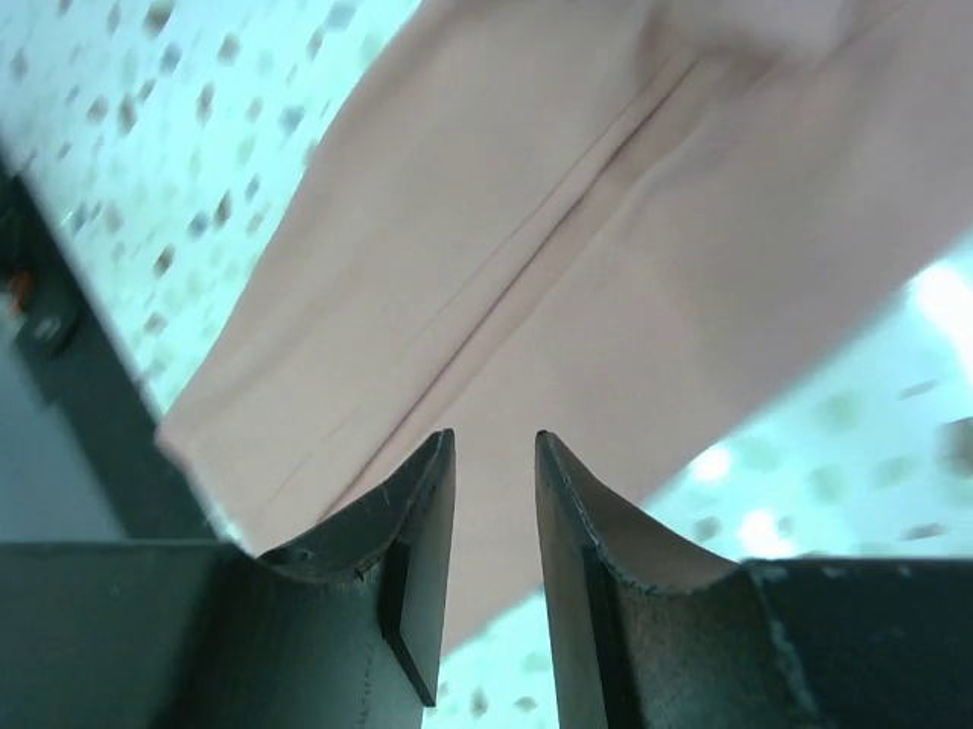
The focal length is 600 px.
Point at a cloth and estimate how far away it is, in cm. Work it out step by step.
Position in the image: (593, 220)
Opposite edges: (403, 29), (734, 424)
Span in the image = sqrt((734 - 403)**2 + (424 - 29)**2) = 515 px
Physical span ~ 23.0 cm
Distance = focal length * physical span / span in the image = 600 * 23.0 / 515 = 26.8 cm
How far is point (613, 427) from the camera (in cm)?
26.2
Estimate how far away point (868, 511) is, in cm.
21.9
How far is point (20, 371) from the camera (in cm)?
52.7
